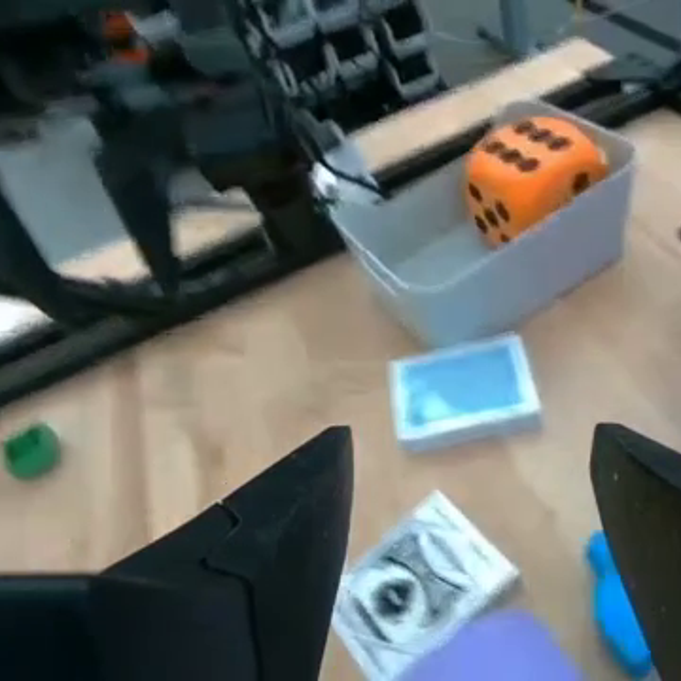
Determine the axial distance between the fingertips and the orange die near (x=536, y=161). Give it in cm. The orange die near (x=536, y=161) is 35.0 centimeters ahead.
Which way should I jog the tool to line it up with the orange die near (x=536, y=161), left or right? Going by the photo, right.
